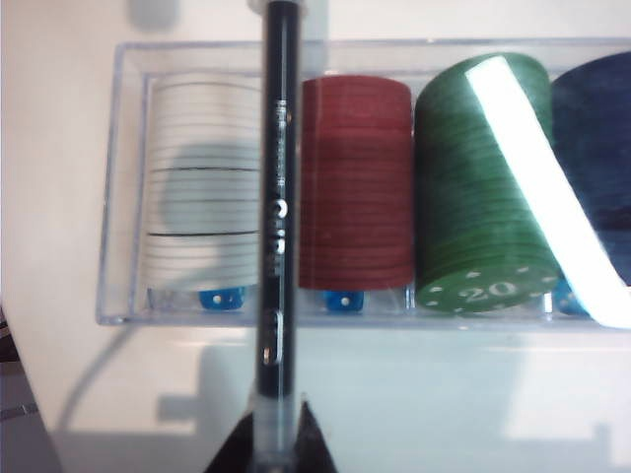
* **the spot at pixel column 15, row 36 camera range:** 17 cm
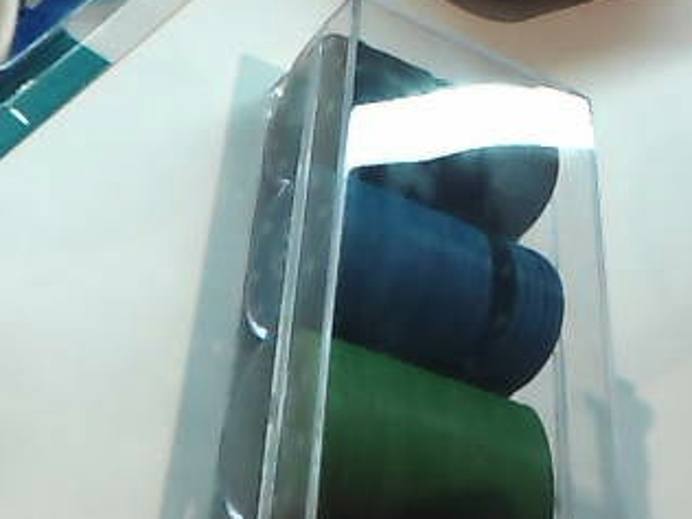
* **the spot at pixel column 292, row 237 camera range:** 22 cm
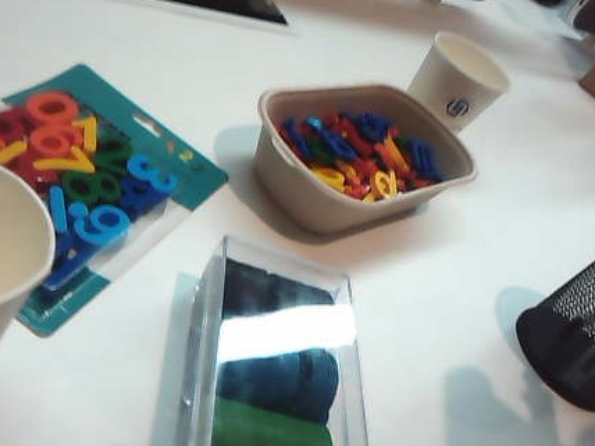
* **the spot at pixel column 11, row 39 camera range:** 41 cm
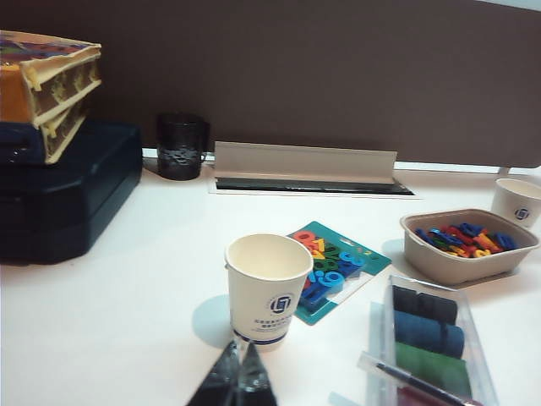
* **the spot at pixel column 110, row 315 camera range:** 36 cm
